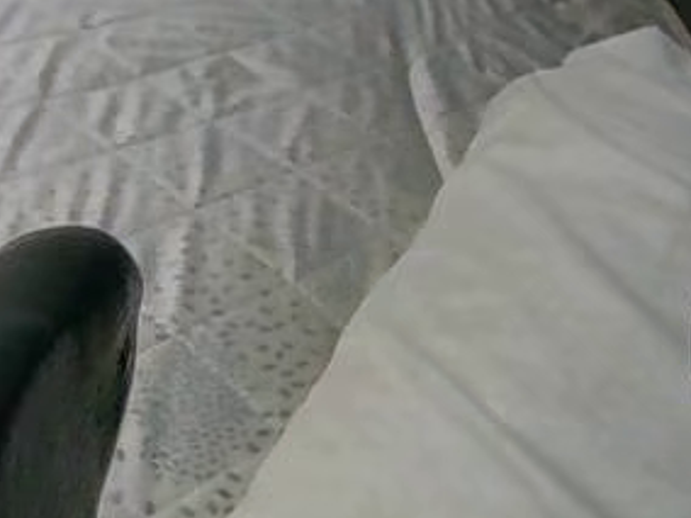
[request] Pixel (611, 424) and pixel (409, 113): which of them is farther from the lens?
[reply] pixel (409, 113)
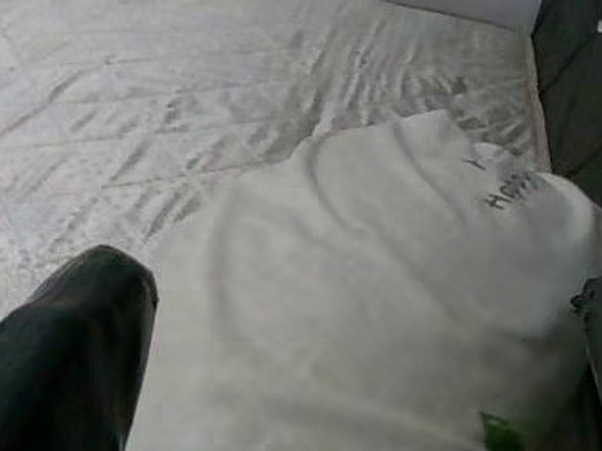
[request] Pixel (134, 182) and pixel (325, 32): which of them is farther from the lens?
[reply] pixel (325, 32)
